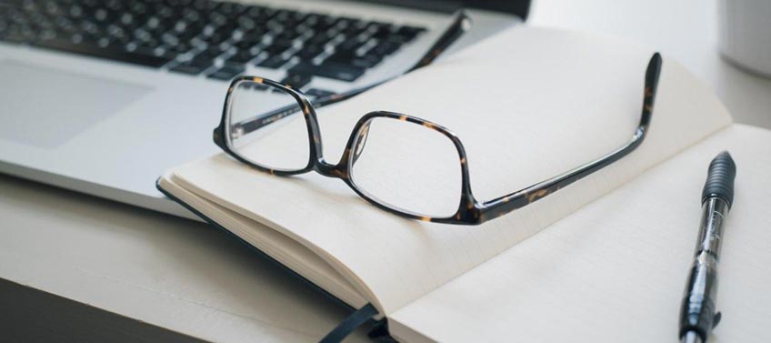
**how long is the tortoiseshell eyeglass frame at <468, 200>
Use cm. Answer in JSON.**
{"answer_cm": 16.3}

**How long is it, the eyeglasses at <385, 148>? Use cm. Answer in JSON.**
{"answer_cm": 17.3}

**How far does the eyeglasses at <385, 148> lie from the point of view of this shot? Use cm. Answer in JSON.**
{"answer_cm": 48.8}

